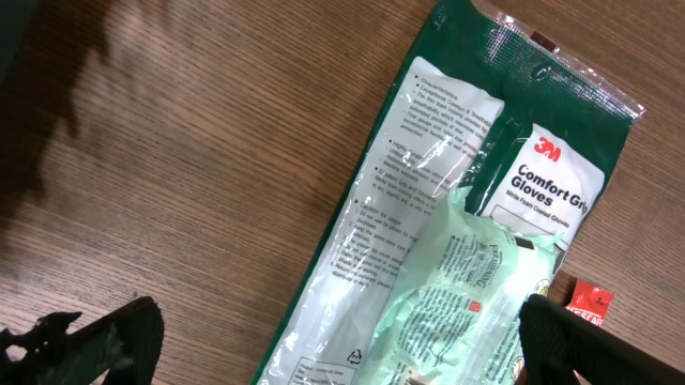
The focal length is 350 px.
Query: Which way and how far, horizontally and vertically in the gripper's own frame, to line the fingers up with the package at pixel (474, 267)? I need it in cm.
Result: 5.8 cm right and 2.3 cm down
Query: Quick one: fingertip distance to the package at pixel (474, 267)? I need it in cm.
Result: 8.0 cm
